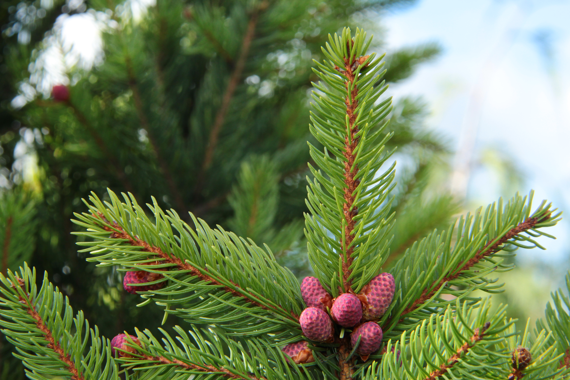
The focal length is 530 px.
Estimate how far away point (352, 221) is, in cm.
23.0
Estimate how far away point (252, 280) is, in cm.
23.1
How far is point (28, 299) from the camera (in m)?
0.216
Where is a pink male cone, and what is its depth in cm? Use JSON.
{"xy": [378, 295], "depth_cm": 22.6}
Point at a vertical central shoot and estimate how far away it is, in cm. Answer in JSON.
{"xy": [350, 159], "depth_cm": 22.6}
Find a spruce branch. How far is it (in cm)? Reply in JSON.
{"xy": [349, 167], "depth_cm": 22.7}
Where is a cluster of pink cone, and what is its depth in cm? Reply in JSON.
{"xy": [342, 315], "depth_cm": 21.8}
